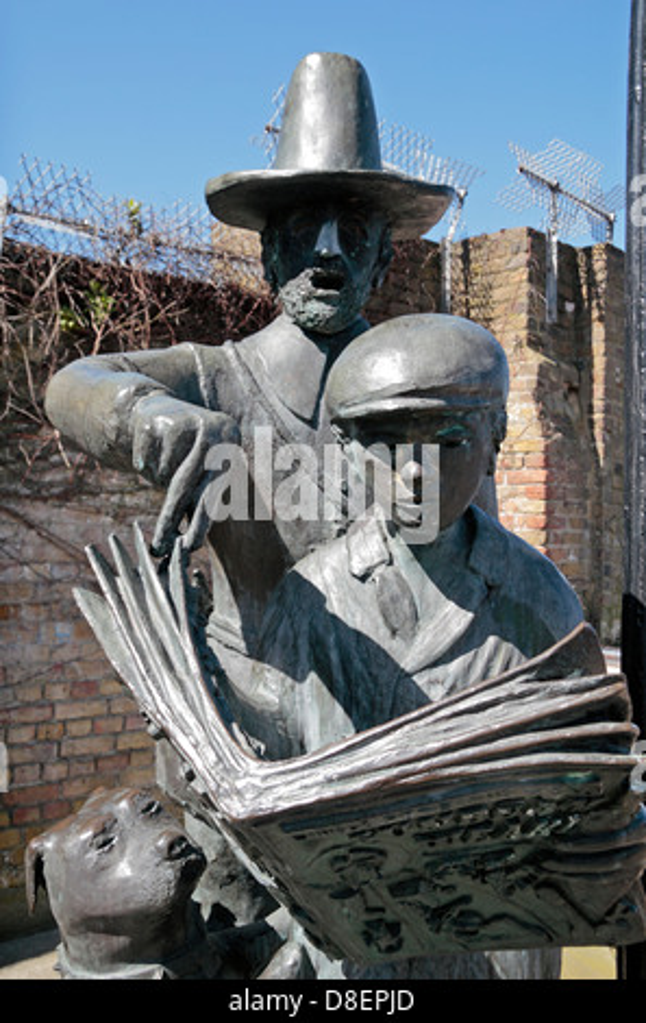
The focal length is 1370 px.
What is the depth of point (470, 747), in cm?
137.0
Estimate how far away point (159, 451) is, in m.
1.667
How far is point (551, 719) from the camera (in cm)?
137.4
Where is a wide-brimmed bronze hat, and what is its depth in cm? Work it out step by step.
Position in the image: (329, 157)
Endpoints: (212, 179), (451, 188)
Apparent span = √((451 − 212)² + (188 − 179)²) = 239 px
Actual span ≈ 34.0 cm
Depth = focal length × actual span ÷ apparent span = 1370 × 34.0 ÷ 239 = 194.9 cm
